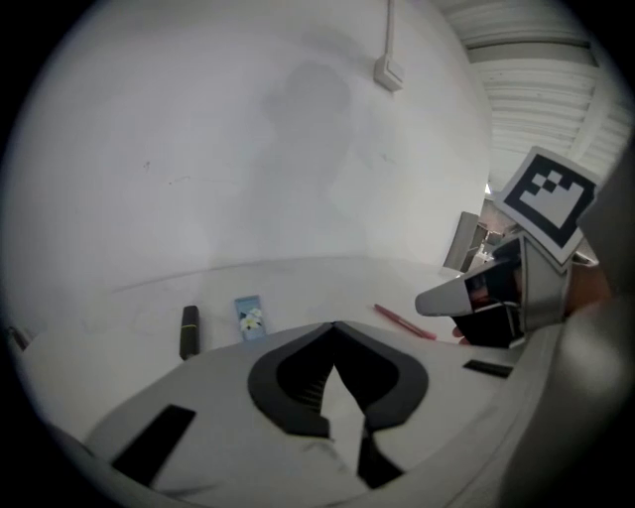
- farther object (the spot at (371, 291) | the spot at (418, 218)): spot at (418, 218)
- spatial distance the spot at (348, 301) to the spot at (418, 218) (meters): 0.518
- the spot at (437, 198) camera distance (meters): 0.598
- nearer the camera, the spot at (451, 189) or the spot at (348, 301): spot at (348, 301)
